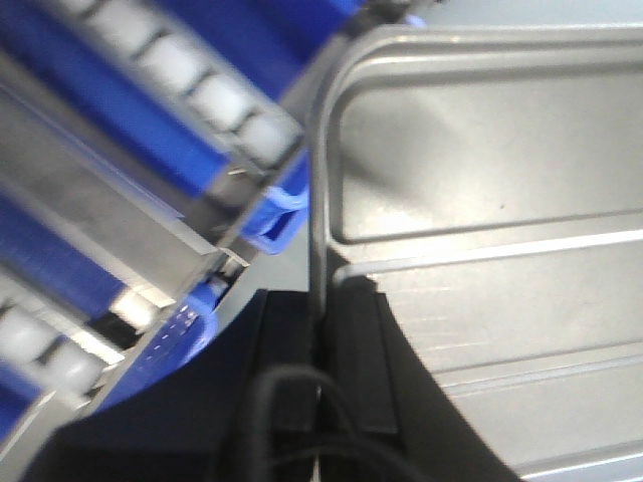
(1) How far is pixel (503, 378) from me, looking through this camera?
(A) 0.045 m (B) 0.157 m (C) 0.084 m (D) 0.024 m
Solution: B
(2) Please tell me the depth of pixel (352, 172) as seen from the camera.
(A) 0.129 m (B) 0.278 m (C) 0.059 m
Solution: A
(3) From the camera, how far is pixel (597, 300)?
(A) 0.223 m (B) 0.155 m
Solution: B
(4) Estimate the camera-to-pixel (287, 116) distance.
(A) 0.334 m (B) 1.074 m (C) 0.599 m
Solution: A
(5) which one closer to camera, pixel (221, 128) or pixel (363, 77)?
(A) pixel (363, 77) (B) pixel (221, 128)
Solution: A
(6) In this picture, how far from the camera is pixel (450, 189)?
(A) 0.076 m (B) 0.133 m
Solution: B
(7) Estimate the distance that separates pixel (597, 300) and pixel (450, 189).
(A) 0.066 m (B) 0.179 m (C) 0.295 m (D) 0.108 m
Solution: A
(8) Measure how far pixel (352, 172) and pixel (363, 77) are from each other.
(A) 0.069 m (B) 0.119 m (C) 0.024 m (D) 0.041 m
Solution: C
